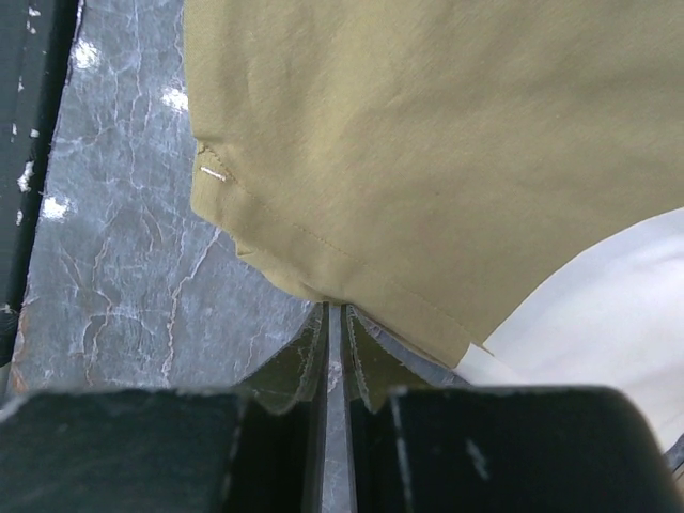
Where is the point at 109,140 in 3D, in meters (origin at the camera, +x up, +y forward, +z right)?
(0.043, 0.153, -0.085)

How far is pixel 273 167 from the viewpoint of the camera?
129 mm

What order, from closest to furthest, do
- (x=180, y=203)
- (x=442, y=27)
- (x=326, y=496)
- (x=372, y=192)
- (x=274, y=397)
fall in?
(x=274, y=397)
(x=442, y=27)
(x=372, y=192)
(x=180, y=203)
(x=326, y=496)

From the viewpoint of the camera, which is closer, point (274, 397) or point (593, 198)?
point (274, 397)

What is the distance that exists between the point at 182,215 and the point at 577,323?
0.149 metres

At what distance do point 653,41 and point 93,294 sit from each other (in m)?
0.210

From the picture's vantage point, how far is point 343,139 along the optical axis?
127 mm

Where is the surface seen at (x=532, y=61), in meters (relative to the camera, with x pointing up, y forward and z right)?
(0.053, 0.111, 0.052)

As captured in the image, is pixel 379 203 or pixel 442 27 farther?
pixel 379 203

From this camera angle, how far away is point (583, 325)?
0.145 metres

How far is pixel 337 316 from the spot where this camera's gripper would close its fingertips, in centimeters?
0.5

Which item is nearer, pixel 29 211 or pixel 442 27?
pixel 442 27

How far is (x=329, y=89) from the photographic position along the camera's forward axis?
0.124 meters

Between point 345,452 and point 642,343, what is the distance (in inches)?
4.81

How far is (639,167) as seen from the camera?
118 mm

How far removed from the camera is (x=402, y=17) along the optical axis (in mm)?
112

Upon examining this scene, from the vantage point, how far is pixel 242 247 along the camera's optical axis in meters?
0.141

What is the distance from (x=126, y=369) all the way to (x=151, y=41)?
13.5 cm

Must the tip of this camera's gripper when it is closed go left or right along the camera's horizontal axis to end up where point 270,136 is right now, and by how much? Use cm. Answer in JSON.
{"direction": "left", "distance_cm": 1.9}

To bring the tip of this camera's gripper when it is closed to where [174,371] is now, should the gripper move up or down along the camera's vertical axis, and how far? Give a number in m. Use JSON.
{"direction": "down", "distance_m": 0.029}

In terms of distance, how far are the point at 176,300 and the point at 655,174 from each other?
17.1cm

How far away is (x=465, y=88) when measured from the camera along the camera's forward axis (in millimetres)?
116

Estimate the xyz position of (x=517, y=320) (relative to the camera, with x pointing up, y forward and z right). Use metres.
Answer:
(-0.022, 0.149, 0.063)

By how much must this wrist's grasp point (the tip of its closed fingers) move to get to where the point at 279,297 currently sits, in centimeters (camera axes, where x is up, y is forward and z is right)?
(0.5, 1.4, -2.2)

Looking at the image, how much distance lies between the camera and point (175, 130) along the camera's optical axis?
14.8 cm

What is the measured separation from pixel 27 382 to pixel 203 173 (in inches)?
6.16

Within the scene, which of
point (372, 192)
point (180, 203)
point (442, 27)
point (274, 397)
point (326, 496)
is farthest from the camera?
point (326, 496)
